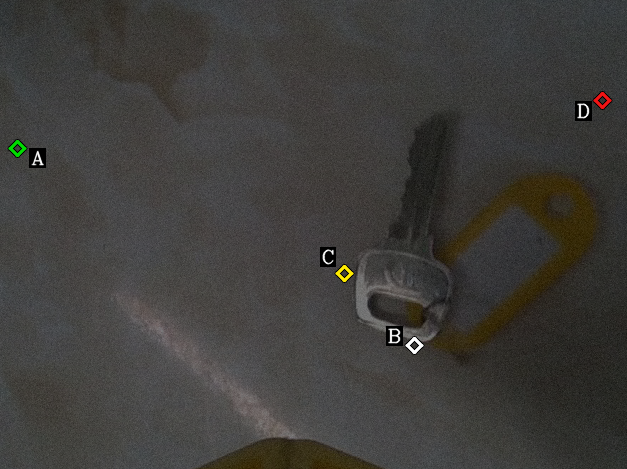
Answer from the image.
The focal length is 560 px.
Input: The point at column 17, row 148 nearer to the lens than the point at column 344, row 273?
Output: No
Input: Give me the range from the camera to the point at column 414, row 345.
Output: 14 cm
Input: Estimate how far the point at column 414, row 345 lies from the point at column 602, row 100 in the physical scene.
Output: 7 cm
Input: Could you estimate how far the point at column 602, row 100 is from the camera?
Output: 13 cm
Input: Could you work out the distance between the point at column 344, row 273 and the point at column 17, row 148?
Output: 12 cm
